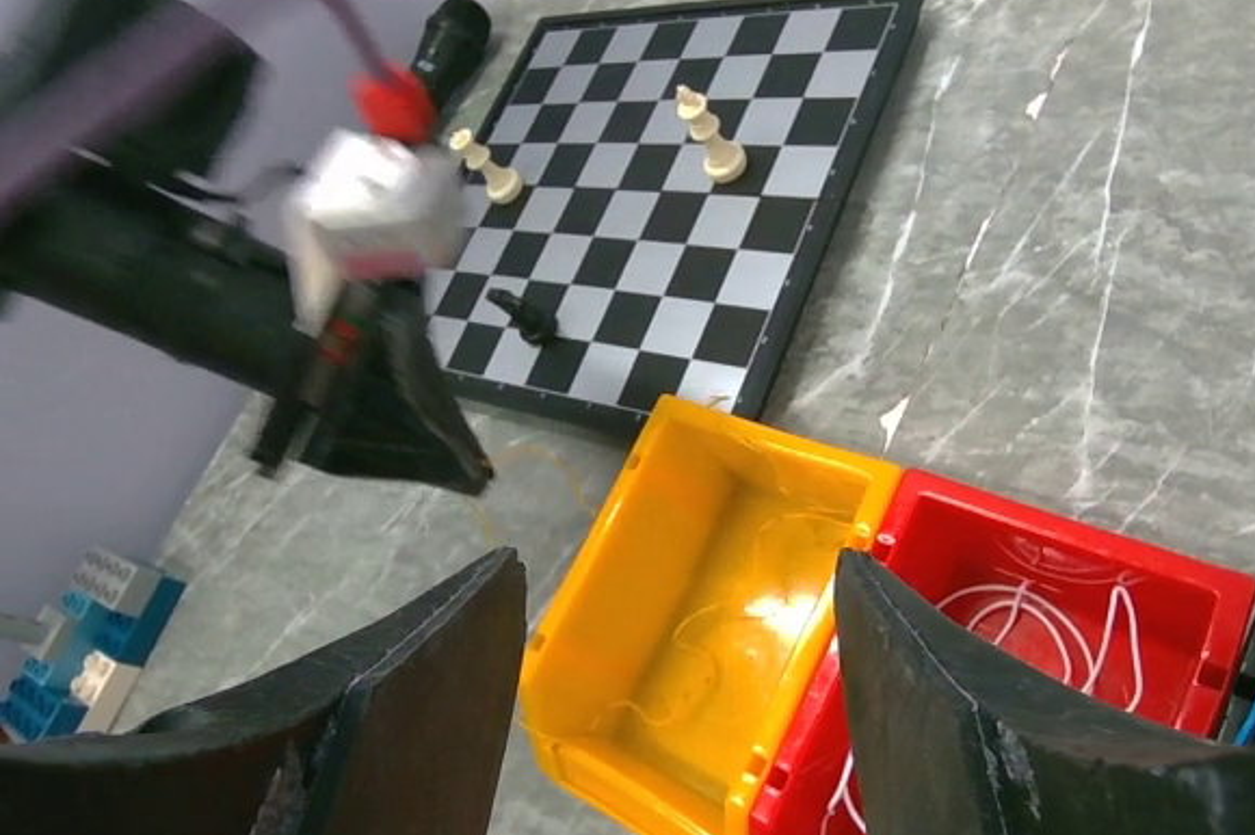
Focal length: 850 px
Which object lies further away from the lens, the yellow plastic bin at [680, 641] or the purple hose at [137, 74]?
the yellow plastic bin
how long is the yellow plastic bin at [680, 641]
about 7.0 inches
